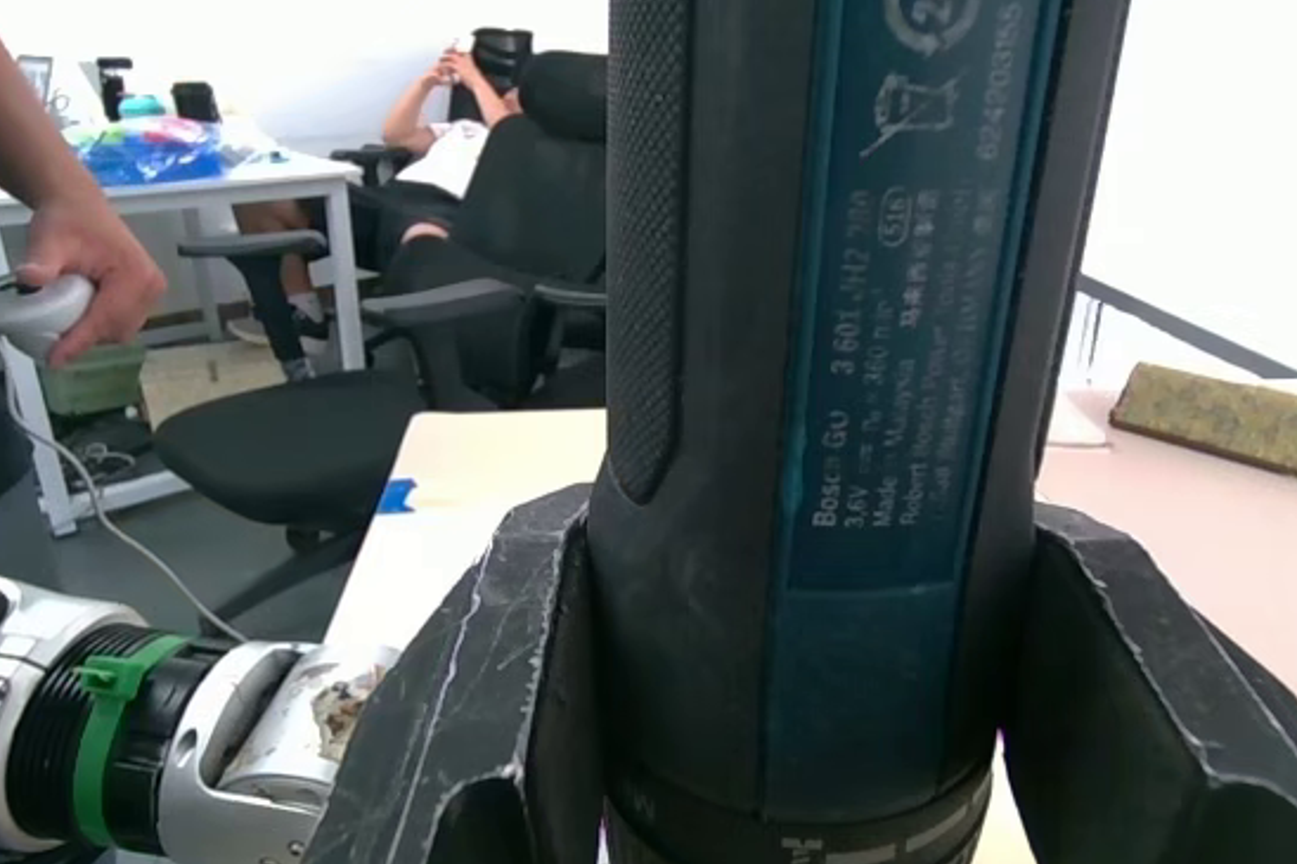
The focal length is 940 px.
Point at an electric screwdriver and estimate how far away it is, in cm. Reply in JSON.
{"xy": [865, 43], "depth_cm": 5.5}
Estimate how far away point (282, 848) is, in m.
0.230
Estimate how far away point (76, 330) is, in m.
0.577
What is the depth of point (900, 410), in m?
0.062
